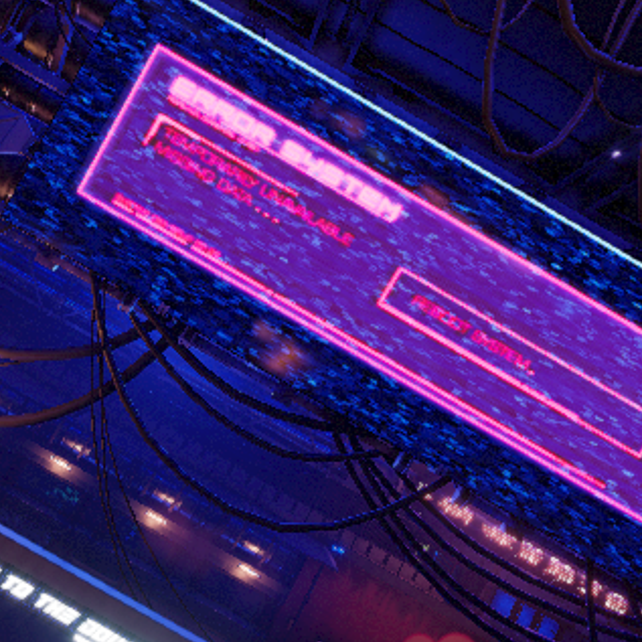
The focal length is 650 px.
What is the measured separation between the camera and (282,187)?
959 centimetres

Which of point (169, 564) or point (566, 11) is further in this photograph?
point (169, 564)

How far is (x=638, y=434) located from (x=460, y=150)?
5156mm

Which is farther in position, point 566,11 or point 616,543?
point 616,543

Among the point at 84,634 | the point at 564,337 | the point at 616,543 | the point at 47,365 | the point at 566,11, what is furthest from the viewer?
the point at 47,365

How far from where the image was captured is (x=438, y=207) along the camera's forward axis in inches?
380

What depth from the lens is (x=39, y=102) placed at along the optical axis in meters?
10.3

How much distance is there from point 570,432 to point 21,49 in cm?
1076

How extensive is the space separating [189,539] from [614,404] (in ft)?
83.6

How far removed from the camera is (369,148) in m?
9.47

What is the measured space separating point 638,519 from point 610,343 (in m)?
2.85

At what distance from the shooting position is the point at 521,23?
7.47 meters

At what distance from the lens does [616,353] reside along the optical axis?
1015 cm

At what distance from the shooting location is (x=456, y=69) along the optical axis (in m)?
8.86

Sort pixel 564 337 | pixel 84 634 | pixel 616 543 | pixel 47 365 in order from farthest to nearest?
pixel 47 365 → pixel 616 543 → pixel 564 337 → pixel 84 634

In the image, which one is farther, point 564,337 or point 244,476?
point 244,476

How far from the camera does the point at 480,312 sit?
10.0 meters

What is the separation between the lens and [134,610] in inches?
346

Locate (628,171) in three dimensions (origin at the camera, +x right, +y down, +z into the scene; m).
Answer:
(4.33, -2.16, 9.06)

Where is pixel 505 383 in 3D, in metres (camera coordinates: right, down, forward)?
(2.82, 0.89, 10.25)

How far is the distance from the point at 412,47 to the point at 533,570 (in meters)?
32.0

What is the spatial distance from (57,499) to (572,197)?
95.4 feet

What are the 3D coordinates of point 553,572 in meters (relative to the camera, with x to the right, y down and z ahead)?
(11.43, 12.05, 34.12)
